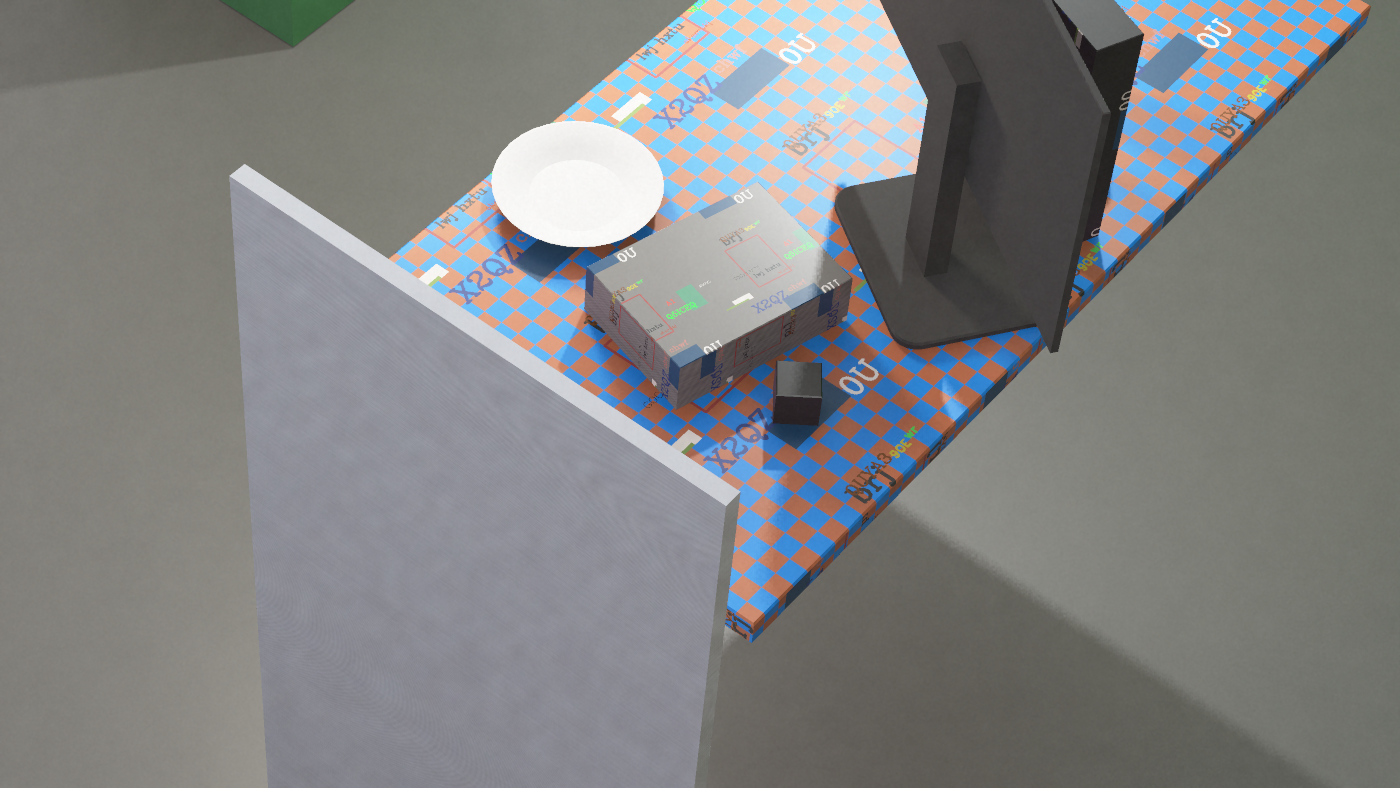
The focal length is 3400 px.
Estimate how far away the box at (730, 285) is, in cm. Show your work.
Real span ≈ 22.1 cm
Edges: (618, 345), (815, 241)
Span in the image = √((815 - 618)² + (345 - 241)²) = 223 px
Depth = focal length · real span / span in the image = 3400 · 22.1 / 223 = 337.0 cm
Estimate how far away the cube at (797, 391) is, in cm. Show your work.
Real span ≈ 5.9 cm
Edges: (795, 424), (799, 362)
Span in the image = √((799 - 795)² + (424 - 362)²) = 62 px
Depth = focal length · real span / span in the image = 3400 · 5.9 / 62 = 323.5 cm
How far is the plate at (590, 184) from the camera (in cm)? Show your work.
Real span ≈ 17.2 cm
Edges: (492, 184), (663, 184)
Span in the image = 663 - 492 = 171 px
Depth = focal length · real span / span in the image = 3400 · 17.2 / 171 = 342.0 cm
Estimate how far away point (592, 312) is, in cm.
333.0
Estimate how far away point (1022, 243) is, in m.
3.166
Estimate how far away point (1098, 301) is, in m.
4.516
